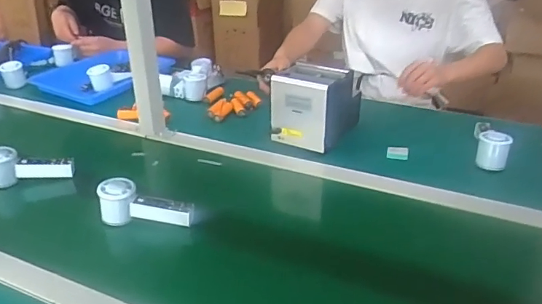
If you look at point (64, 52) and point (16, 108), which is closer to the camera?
point (16, 108)

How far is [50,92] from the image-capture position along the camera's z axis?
4.120 feet

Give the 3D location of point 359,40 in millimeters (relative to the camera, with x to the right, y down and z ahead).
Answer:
(279, -353, 1520)

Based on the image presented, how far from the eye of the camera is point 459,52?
138.9cm

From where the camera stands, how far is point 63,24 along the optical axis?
4.938ft

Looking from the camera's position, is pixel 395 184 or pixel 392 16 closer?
pixel 395 184

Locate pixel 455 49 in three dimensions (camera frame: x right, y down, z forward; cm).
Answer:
(53.7, -29.8, 140.2)

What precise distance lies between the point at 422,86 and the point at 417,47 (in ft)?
1.26

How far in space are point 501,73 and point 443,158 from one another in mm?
1693

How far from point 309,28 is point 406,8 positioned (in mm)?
293

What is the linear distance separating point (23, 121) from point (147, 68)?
545 mm

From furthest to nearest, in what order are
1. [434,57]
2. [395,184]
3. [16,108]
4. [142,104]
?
1. [434,57]
2. [16,108]
3. [142,104]
4. [395,184]

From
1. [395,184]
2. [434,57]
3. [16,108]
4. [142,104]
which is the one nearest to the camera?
[395,184]

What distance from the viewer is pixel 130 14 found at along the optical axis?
36.49 inches

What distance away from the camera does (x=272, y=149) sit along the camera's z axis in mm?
1033

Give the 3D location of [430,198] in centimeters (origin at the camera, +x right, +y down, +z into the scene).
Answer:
(28.2, 8.3, 85.0)

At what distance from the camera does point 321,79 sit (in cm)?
95.7

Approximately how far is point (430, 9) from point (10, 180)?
116.3cm

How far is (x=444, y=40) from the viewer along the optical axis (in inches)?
55.52

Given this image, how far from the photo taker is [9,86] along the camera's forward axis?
51.04 inches

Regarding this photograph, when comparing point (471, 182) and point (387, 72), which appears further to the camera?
point (387, 72)

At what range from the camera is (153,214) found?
0.76 meters

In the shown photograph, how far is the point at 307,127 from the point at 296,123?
28 mm
